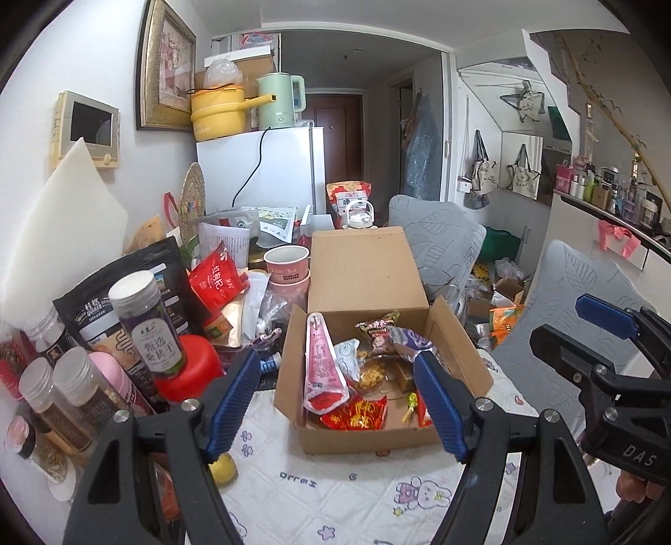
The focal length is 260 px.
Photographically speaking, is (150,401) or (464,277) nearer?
(150,401)

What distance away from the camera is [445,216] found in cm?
74.8

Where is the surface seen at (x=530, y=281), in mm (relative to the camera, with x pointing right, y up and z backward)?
(1476, 17, -1528)

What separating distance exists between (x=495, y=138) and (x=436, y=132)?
55.5 centimetres

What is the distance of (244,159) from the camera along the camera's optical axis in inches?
33.97

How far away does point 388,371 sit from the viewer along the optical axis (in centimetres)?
41.4

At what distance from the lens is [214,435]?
0.064 m

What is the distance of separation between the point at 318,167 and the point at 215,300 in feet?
2.322

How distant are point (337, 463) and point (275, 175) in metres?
0.951

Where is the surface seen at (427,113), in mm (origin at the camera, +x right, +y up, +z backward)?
(797, 1447, -1741)

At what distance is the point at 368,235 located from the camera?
61.2 cm

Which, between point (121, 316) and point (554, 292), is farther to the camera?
point (554, 292)

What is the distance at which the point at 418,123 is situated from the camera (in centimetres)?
181.6

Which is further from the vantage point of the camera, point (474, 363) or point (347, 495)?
point (474, 363)

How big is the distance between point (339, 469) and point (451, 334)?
0.873 feet

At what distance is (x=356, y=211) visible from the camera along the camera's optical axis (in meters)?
0.789

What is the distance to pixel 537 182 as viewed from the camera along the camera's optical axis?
5.808 feet
